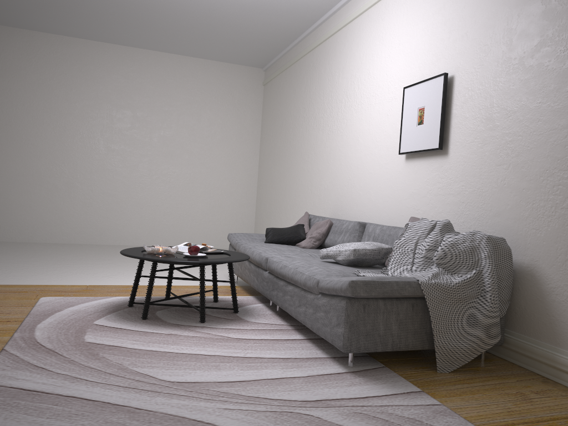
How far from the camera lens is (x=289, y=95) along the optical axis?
24.1 ft

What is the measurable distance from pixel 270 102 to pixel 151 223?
112 inches

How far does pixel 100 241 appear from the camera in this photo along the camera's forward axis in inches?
311

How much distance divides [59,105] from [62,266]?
10.8 ft

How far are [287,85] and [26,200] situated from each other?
436cm

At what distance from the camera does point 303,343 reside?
3.03 metres

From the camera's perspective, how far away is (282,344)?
117 inches

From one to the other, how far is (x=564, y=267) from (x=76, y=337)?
2.77 metres

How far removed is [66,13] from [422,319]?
20.9 feet

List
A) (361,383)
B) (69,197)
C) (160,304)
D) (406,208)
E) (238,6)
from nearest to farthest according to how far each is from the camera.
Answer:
1. (361,383)
2. (160,304)
3. (406,208)
4. (238,6)
5. (69,197)

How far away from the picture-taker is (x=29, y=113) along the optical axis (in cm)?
747

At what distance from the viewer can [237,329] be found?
3258 millimetres

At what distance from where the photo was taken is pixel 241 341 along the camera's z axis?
2.98m

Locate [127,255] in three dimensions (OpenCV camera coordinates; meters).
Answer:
(-1.20, 0.29, 3.35)

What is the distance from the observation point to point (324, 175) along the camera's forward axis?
5.89 m

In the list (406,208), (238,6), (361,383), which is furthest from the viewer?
(238,6)

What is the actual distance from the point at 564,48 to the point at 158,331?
9.54 ft

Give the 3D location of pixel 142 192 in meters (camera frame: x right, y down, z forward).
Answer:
(-2.66, -0.34, 8.09)

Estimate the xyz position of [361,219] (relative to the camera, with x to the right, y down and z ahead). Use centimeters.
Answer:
(58, 6, 493)

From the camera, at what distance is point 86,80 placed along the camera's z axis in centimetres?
772

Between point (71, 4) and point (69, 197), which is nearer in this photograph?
point (71, 4)

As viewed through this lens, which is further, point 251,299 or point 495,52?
point 251,299

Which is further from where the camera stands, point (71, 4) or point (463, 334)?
point (71, 4)
